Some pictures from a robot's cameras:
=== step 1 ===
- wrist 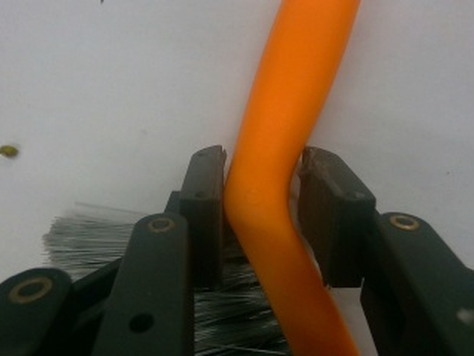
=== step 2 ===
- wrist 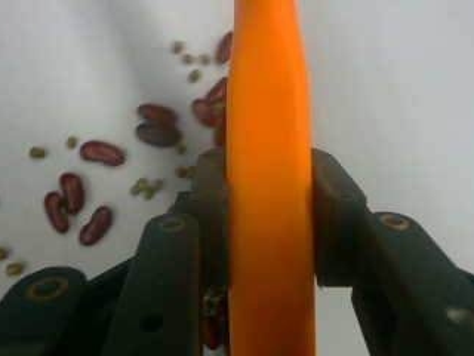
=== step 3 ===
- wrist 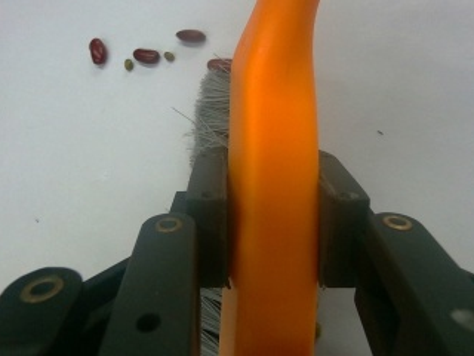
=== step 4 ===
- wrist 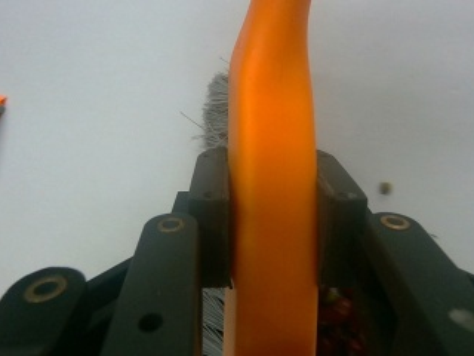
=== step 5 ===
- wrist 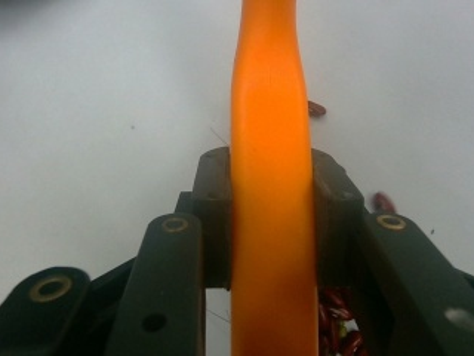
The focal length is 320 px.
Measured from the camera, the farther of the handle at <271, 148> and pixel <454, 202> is pixel <454, 202>.
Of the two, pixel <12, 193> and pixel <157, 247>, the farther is pixel <12, 193>.
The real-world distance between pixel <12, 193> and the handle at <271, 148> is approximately 168 mm.
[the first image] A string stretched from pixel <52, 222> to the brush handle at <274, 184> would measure 79 mm.
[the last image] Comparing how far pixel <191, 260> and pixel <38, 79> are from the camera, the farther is pixel <38, 79>.
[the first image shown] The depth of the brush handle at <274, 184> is 84 mm.
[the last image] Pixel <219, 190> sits 82 mm from the camera.
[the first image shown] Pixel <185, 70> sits 119 mm from the camera.
